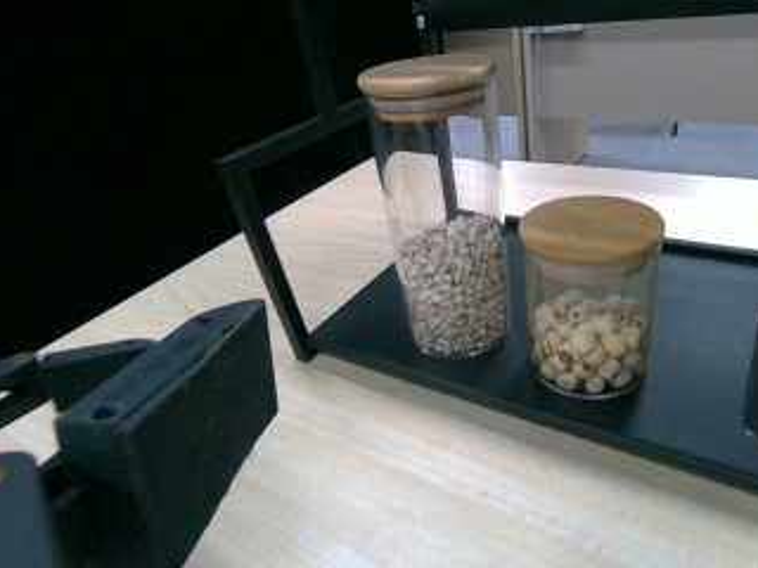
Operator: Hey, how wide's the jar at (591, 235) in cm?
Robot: around 6.1cm
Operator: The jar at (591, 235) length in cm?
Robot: around 10.4cm
